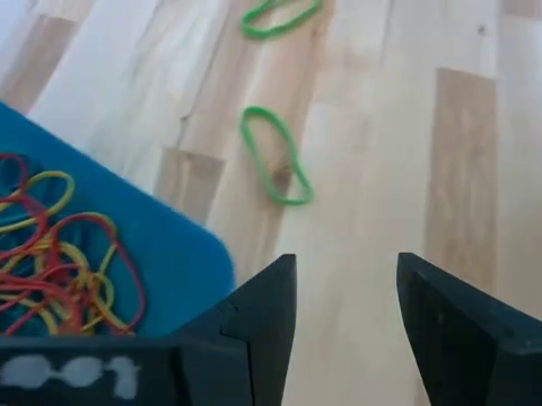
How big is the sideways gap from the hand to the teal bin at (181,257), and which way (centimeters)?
From here, 8.7 centimeters to the left.
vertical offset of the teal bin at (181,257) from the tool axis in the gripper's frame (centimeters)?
It's 4.2 centimeters down in the gripper's frame.
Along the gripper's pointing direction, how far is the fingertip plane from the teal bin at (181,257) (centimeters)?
8.7 centimeters or so.
